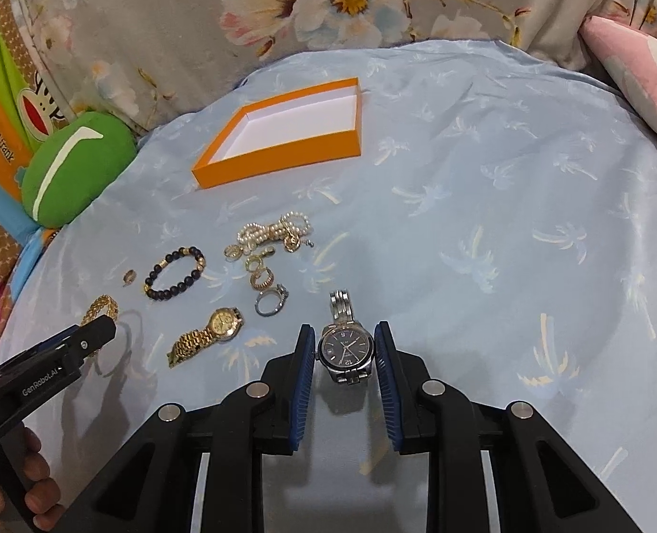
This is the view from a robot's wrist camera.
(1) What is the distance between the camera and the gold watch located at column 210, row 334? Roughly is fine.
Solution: About 0.19 meters.
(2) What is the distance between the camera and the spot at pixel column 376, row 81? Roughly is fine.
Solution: About 0.41 meters.
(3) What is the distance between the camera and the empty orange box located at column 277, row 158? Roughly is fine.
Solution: About 0.30 meters.
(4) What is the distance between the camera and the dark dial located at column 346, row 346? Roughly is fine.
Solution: About 0.12 meters.
